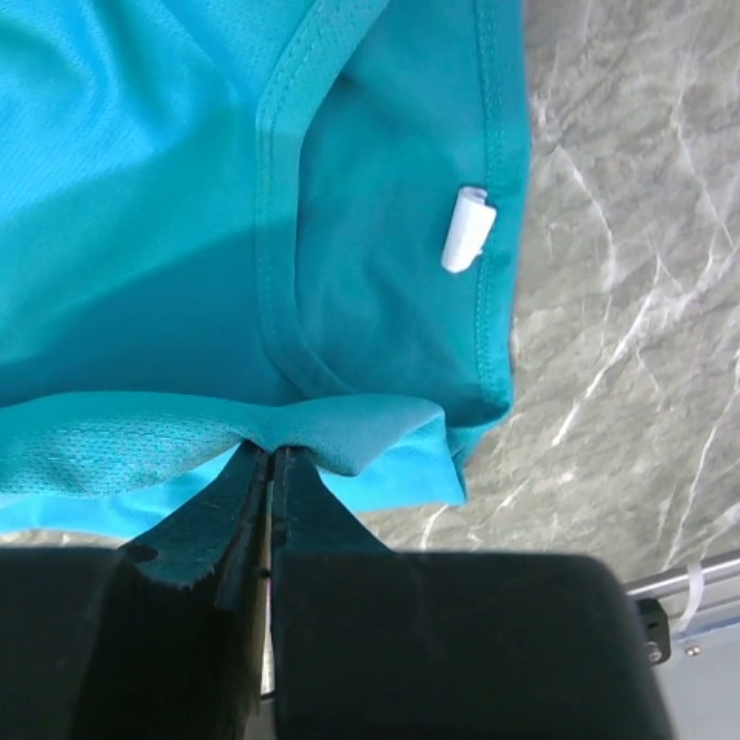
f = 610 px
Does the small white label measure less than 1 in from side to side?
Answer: Yes
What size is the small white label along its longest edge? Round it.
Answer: Around 1 in
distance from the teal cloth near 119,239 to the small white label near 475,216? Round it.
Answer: Around 5 in
